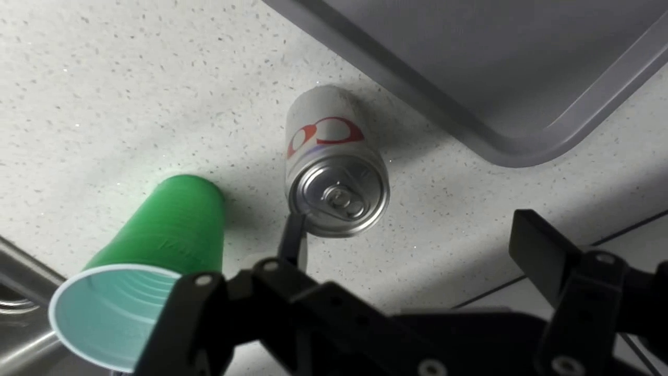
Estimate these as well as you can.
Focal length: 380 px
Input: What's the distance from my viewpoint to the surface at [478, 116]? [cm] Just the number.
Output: 29.6
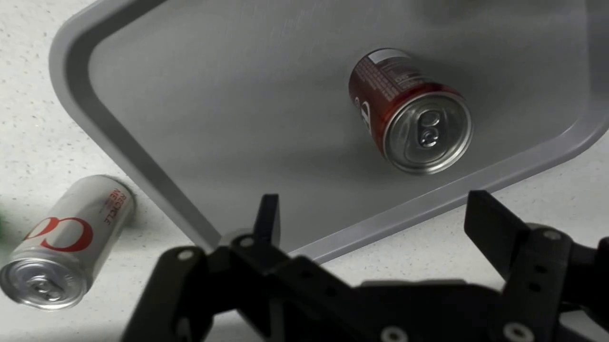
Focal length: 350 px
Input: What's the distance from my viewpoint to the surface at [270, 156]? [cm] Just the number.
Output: 32.1
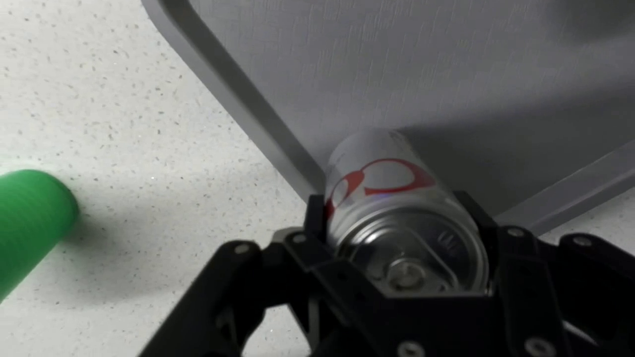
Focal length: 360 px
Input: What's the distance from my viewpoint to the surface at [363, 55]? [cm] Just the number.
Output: 22.1
